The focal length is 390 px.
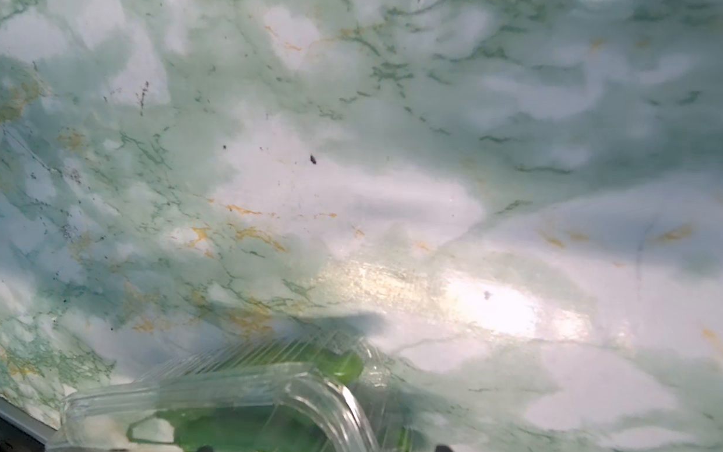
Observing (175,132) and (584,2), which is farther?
(175,132)

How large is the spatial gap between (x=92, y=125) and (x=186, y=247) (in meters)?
0.07

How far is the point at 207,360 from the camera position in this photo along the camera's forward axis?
0.19 metres

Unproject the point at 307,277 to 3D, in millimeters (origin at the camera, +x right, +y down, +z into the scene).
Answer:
(-23, 20, 162)

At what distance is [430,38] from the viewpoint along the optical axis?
125 mm

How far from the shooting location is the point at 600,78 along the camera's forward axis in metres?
0.12

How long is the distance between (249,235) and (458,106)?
9.4 centimetres

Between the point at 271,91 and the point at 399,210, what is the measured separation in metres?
0.06

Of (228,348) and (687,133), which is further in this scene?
(228,348)

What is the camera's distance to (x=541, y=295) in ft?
0.45

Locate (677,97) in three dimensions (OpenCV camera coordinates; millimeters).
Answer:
(80, -30, 114)

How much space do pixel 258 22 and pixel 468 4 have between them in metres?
0.07

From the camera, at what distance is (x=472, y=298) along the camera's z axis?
14.5cm

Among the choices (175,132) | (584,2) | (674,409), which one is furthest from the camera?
(175,132)

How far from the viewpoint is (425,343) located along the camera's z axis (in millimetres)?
155

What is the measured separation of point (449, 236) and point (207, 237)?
0.10 m

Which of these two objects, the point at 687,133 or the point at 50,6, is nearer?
the point at 687,133

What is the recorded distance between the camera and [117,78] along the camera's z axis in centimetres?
16.2

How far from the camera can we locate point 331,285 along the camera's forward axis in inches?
6.31

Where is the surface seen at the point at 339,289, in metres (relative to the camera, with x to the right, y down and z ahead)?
(-0.009, 0.024, 0.160)

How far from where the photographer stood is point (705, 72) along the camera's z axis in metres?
0.11

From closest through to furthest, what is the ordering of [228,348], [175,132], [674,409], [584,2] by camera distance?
[584,2], [674,409], [175,132], [228,348]

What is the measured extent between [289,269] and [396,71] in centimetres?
8.3
